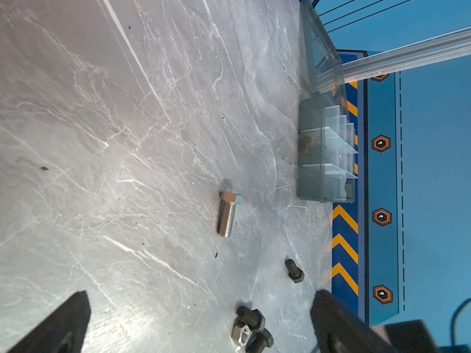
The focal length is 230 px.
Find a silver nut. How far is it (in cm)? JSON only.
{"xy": [241, 333], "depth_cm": 29.9}
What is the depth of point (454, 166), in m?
0.576
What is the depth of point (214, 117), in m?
0.280
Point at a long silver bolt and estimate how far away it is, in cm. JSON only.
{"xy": [229, 198], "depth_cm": 27.4}
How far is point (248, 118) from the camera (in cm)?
33.8
